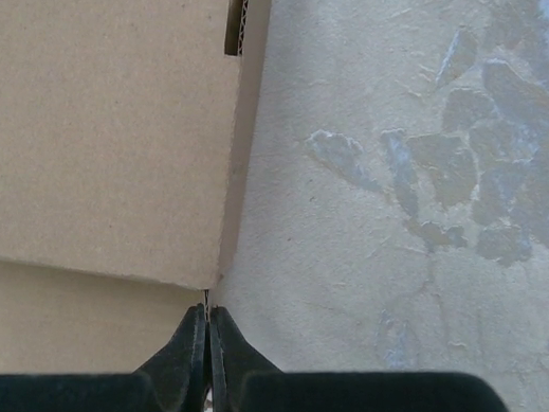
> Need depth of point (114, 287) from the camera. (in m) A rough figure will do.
approximately 0.17 metres
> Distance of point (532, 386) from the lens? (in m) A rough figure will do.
approximately 0.19 metres
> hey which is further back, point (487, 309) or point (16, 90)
point (487, 309)
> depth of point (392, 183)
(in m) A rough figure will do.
approximately 0.18 metres
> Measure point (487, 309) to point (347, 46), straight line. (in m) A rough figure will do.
approximately 0.11 metres
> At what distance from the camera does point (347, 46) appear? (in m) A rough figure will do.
approximately 0.18 metres
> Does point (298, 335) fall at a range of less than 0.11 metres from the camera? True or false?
false
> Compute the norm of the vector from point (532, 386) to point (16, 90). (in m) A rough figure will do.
approximately 0.21 metres
